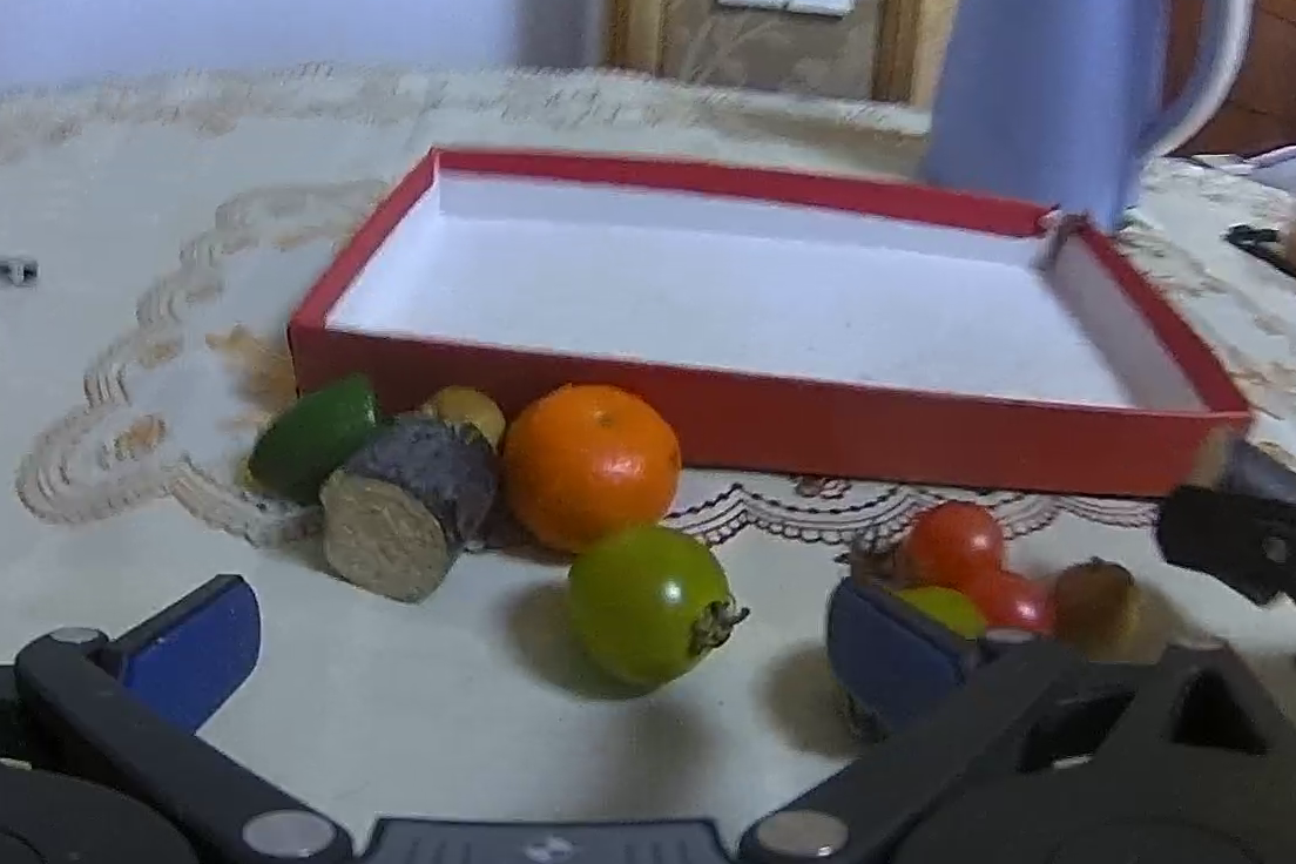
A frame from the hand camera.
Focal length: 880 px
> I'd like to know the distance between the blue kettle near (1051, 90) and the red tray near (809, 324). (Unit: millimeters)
Approximately 265 mm
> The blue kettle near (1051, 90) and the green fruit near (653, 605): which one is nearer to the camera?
The green fruit
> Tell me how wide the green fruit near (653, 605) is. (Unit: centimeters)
Approximately 3.3 cm
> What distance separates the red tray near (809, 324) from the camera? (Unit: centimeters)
Approximately 33.0 cm
